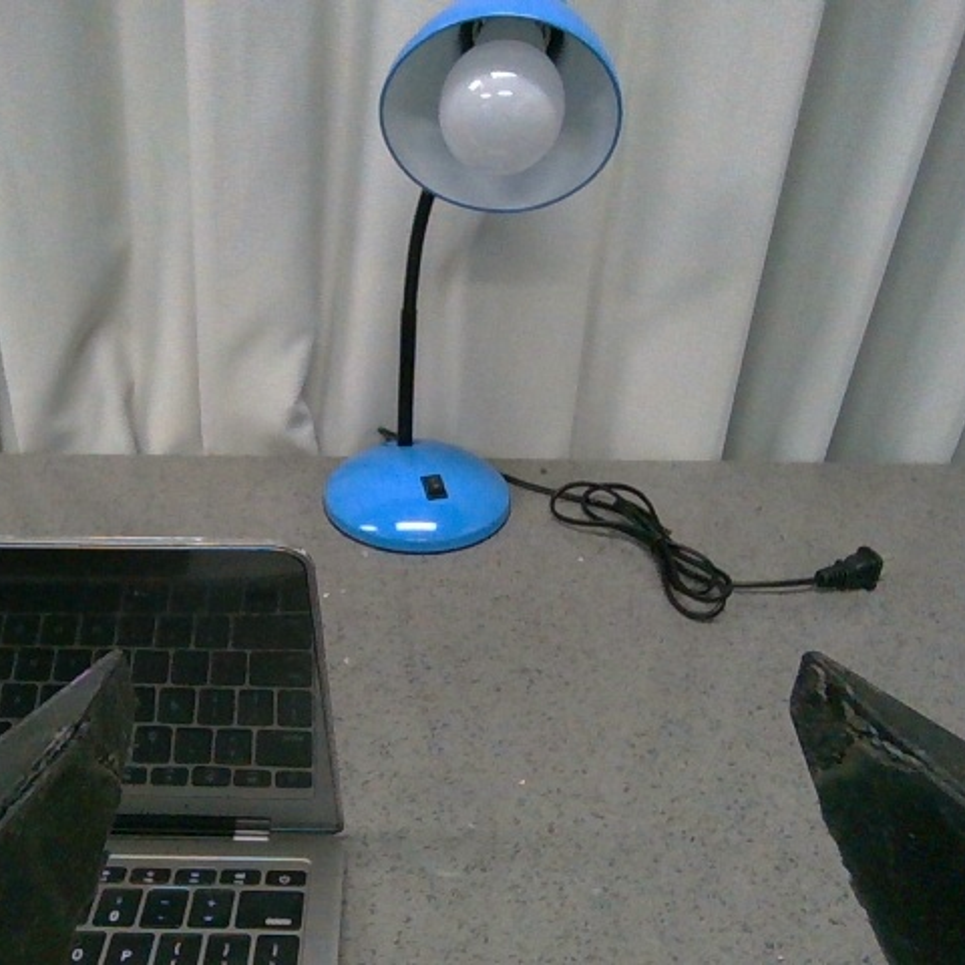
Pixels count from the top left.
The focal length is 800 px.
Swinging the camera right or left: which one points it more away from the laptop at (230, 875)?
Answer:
right
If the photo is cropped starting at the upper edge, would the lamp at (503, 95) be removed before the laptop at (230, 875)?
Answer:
yes
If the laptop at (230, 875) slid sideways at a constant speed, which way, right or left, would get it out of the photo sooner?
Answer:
left
